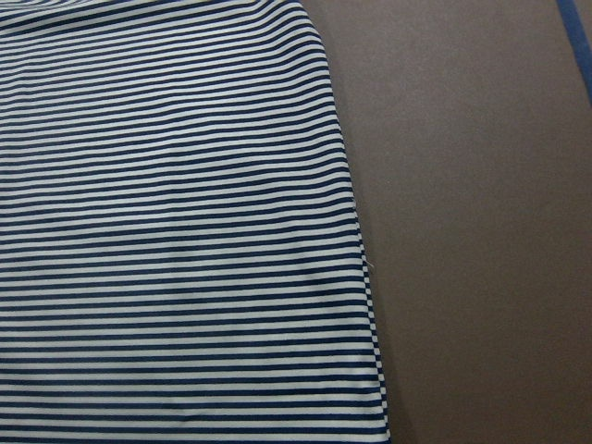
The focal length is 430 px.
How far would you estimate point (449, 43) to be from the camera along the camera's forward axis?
0.270 meters

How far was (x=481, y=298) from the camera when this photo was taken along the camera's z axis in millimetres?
227

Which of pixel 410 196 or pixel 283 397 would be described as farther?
pixel 410 196

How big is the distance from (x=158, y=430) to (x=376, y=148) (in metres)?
0.202

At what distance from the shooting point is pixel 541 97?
9.89 inches

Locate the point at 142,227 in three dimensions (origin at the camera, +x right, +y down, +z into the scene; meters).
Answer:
(-0.096, 0.004, 0.266)

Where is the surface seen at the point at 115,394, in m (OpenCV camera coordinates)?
(-0.103, 0.098, 0.241)

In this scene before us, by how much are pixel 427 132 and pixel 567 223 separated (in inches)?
3.56

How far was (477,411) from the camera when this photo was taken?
213 millimetres

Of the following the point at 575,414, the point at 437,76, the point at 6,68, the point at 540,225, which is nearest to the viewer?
the point at 575,414

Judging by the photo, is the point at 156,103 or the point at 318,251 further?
the point at 156,103

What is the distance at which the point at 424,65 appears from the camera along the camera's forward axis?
269 mm

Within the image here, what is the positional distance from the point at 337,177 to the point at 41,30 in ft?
0.857

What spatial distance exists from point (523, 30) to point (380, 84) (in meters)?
0.093

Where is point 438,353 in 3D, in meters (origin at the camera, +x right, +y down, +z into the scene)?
(0.074, 0.069, 0.223)

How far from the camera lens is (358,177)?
0.838 ft

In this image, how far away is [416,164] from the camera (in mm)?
252

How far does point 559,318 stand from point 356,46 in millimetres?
199

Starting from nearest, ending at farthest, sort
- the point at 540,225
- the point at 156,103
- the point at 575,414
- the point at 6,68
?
1. the point at 575,414
2. the point at 540,225
3. the point at 156,103
4. the point at 6,68

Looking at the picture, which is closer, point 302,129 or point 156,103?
point 302,129

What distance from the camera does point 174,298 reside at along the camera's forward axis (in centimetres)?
25.0

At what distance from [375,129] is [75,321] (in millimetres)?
215

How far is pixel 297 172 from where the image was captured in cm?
25.8
